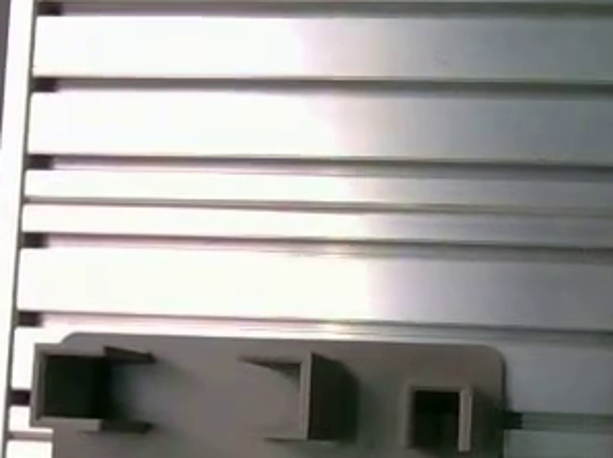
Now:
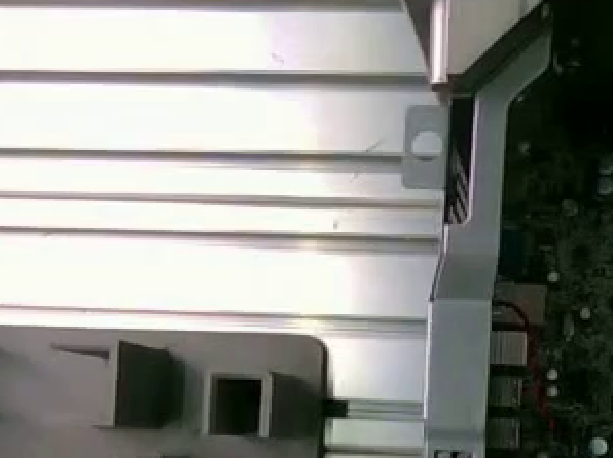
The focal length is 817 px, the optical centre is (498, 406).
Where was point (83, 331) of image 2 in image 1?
[256, 342]
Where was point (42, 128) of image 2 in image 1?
[206, 136]
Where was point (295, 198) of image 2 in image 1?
[469, 207]
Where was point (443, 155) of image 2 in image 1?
out of view
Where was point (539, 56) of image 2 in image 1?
out of view
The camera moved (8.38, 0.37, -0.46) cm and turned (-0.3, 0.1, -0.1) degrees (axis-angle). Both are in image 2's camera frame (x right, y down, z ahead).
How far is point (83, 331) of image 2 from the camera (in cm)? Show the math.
In image 1: (256, 342)
Lens distortion: small
Corrected for the turn = (256, 342) rotated by (0.3, -0.1, 0.1) degrees = (254, 337)
Shift in x = 254 - 83 = 171 px
Pixels from centre = 254 - 498 = -244 px
Depth = (focal length · move right - pixels from centre · move ahead) / shift = (817 · 8.38 - (-244) · (-0.46)) / 171 = (6846.46 - 112.24) / 171 = 6734.22 / 171 = 39.4 cm
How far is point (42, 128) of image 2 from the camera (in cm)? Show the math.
In image 1: (206, 136)
Lens distortion: too large to triangulate
Depth ≈ 40.2 cm
